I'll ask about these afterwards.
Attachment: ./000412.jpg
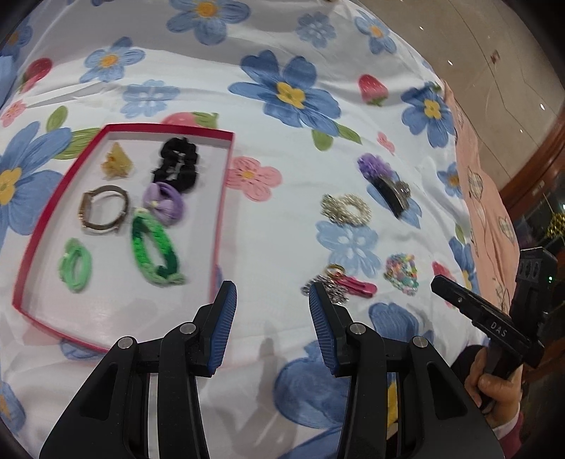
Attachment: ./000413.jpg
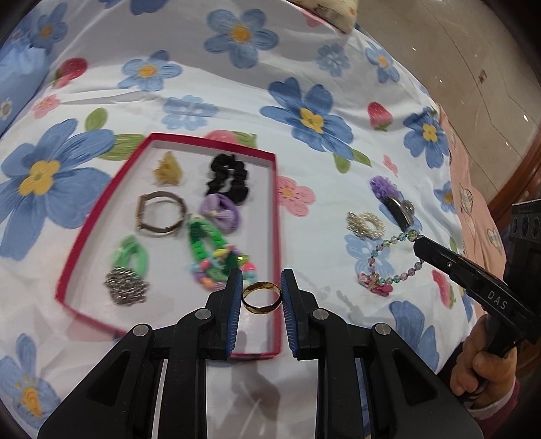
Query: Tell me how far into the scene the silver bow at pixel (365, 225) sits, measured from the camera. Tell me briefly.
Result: About 326 mm.
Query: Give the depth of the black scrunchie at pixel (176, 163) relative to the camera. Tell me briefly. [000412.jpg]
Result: 240 mm, roughly.
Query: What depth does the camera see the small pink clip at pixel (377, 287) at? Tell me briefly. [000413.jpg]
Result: Around 250 mm.
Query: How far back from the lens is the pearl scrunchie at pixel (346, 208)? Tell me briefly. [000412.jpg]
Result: Roughly 304 mm.
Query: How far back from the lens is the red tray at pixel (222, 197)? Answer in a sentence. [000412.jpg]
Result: I'd say 238 mm.
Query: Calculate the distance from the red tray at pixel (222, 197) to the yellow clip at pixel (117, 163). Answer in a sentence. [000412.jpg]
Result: I'd say 144 mm.
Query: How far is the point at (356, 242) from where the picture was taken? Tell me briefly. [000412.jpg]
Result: Close to 286 mm.
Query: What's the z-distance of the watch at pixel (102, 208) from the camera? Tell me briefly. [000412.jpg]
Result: About 192 mm from the camera.
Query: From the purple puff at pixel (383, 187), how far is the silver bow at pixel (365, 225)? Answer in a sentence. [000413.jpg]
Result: It's about 160 mm.
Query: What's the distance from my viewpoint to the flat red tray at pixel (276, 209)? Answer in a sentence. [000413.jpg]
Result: I'd estimate 253 mm.
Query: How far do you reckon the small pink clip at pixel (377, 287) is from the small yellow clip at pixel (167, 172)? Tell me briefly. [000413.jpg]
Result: Looks like 327 mm.
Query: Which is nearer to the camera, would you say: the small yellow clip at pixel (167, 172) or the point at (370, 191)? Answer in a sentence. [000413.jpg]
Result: The small yellow clip at pixel (167, 172) sits closer.
